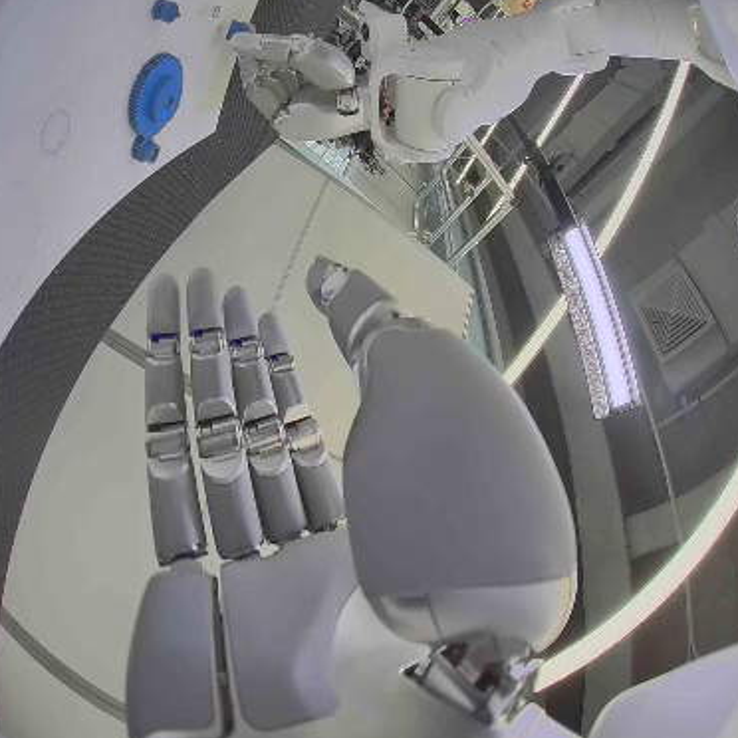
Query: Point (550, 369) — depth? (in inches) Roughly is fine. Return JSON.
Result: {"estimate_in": 84}
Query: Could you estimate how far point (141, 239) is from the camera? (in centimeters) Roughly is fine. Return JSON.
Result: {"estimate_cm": 24}
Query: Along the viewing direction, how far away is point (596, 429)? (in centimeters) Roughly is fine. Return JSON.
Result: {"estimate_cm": 166}
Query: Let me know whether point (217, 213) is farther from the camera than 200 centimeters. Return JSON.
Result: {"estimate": false}
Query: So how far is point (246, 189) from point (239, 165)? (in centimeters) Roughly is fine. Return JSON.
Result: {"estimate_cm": 83}
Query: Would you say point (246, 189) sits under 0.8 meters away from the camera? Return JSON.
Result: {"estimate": false}
